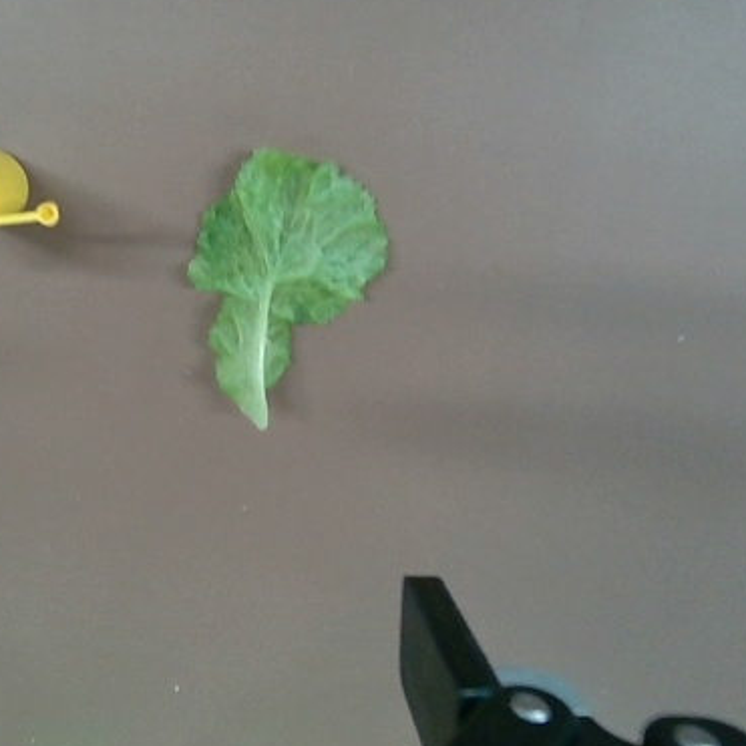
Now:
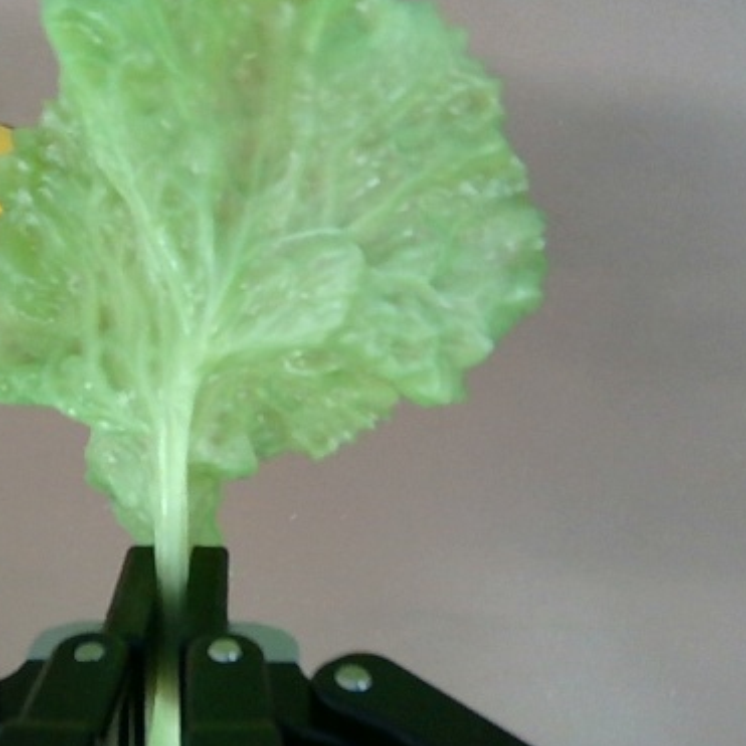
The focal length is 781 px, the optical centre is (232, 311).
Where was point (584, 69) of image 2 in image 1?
[464, 109]
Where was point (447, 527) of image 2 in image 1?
[379, 517]
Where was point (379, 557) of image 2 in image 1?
[319, 548]
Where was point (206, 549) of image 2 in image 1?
on the gripper
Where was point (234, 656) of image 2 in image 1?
on the gripper
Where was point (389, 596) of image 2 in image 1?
[330, 588]
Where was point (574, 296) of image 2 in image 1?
[472, 299]
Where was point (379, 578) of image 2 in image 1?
[320, 569]
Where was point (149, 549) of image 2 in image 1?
on the gripper
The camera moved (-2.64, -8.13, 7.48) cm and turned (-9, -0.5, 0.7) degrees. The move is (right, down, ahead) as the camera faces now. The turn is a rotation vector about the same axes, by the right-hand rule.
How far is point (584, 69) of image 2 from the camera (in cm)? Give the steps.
In image 1: (464, 109)
Lens distortion: small
Without the rotation = (464, 109) rotated by (9, 0.5, -0.7) degrees = (481, -32)
Parallax in x = 481 - 584 = -103 px
Pixels from centre = 481 - 232 = 249 px
Depth = (focal length * move right - pixels from centre * move ahead) / parallax = (781 * (-2.64) - 249 * 7.48) / (-103) = (-2061.84 - 1862.52) / (-103) = -3924.36 / (-103) = 38.1 cm
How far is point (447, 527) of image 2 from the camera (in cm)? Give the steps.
In image 1: (379, 517)
Lens distortion: small
Without the rotation = (379, 517) rotated by (9, 0.5, -0.7) degrees = (384, 388)
Parallax in y = 388 - 527 = -139 px
Pixels from centre = 388 - 311 = 77 px
Depth = (focal length * move down - pixels from centre * move ahead) / parallax = (781 * (-8.13) - 77 * 7.48) / (-139) = (-6349.53 - 575.96) / (-139) = -6925.49 / (-139) = 49.8 cm
